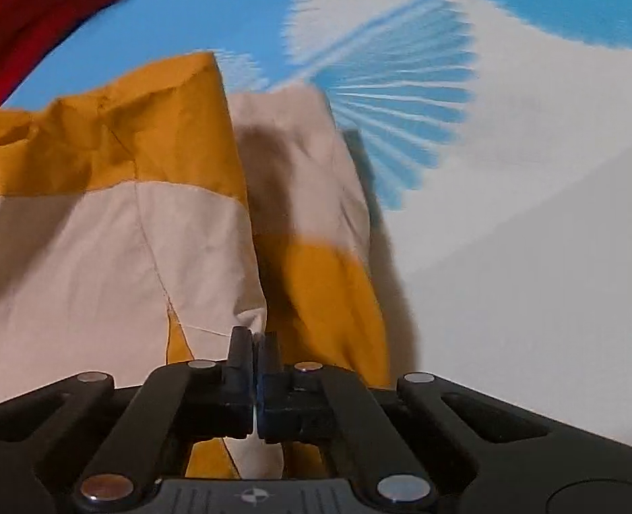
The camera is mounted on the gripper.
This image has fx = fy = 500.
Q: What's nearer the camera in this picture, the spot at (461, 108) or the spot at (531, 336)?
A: The spot at (531, 336)
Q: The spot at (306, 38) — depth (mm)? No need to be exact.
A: 373 millimeters
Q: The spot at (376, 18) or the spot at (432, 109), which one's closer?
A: The spot at (432, 109)
